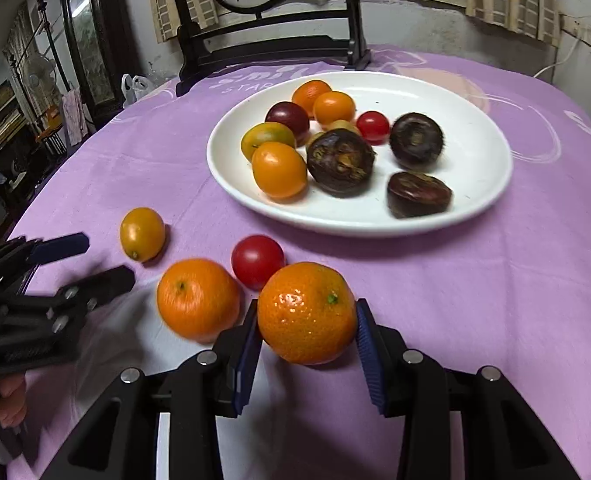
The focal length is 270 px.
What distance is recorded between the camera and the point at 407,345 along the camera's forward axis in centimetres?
11.7

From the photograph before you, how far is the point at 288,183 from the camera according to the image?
0.539 feet

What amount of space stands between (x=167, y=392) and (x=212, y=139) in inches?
7.54

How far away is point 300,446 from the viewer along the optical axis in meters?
0.096

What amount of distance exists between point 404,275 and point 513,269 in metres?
0.075

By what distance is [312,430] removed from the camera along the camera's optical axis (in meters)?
0.100

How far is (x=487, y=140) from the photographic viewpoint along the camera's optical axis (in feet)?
0.574

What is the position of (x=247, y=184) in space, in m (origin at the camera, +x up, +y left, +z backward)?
(0.040, 0.036, -0.193)

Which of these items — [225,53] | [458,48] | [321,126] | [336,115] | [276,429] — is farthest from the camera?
[458,48]

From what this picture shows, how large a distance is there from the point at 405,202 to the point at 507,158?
0.329ft

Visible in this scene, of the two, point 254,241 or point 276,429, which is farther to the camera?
point 254,241

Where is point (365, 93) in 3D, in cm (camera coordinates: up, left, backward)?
(17.1, -8.0, -27.2)

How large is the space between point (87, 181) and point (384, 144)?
0.374 m

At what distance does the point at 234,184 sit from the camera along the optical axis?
0.589 feet

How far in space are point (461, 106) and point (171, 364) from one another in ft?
1.059

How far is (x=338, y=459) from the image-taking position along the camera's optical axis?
0.291 ft

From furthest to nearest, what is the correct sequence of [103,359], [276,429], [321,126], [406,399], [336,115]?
[321,126] → [336,115] → [103,359] → [276,429] → [406,399]

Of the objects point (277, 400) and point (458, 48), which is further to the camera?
point (458, 48)

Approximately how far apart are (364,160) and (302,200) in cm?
5.0

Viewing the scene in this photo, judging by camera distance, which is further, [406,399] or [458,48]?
[458,48]

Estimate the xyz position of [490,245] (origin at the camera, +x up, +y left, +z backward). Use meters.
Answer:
(-0.004, -0.125, -0.140)

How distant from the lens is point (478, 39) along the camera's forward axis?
0.575 meters

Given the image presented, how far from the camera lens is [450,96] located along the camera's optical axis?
0.218 metres
